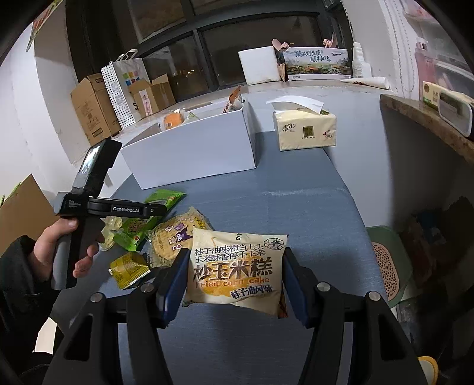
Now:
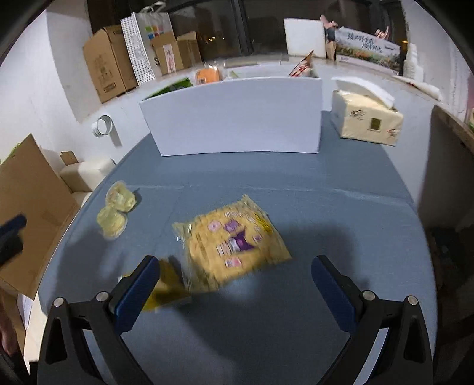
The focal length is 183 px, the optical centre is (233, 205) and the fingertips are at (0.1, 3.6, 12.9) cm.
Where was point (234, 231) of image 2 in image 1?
[180, 229]
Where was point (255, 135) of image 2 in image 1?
[204, 164]
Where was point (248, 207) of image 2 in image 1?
[192, 214]
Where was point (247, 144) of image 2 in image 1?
[200, 171]
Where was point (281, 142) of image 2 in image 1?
[224, 165]
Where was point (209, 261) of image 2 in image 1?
[164, 249]
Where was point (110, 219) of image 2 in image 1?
[105, 237]
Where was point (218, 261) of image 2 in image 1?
[169, 248]
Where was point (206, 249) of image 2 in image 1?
[163, 242]
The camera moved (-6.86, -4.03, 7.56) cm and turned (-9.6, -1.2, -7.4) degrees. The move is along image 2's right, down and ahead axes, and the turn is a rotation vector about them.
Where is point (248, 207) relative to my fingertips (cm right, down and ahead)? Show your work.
Match in image 1: (192, 214)
Lens distortion: small
Corrected for the turn = (192, 214) rotated by (9.6, 1.2, 7.4) degrees = (197, 178)
Shift in x = 197 - 248 = -51 px
Pixels from centre = 197 - 233 = -36 px
Depth = (focal length * move right - pixels from centre * move ahead) / shift = (183 * (-6.86) - (-36) * 7.56) / (-51) = (-1255.38 - (-272.16)) / (-51) = -983.22 / (-51) = 19.3 cm
Right of the camera = (x - centre x) * depth / focal length = (248 - 233) * 19.3 / 183 = 1.6 cm
Down from the camera = (y - centre y) * depth / focal length = (207 - 205) * 19.3 / 183 = 0.2 cm
From the fingertips = (right, down, depth) - fingertips = (1.6, 0.2, 19.3) - (0.1, 3.6, 12.9) = (1.5, -3.4, 6.4) cm
Between the fingers? no
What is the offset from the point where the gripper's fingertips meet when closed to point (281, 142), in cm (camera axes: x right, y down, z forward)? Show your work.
Match in image 1: (224, 165)
Lens distortion: too large to triangulate
Depth by eye: about 25.6 cm
Right of the camera: about 7.1 cm
Down from the camera: about -9.4 cm
From the fingertips = (right, down, depth) - fingertips = (7.1, -9.4, 25.6) - (0.1, 3.6, 12.9) = (7.0, -13.0, 12.7) cm
Between the fingers? no
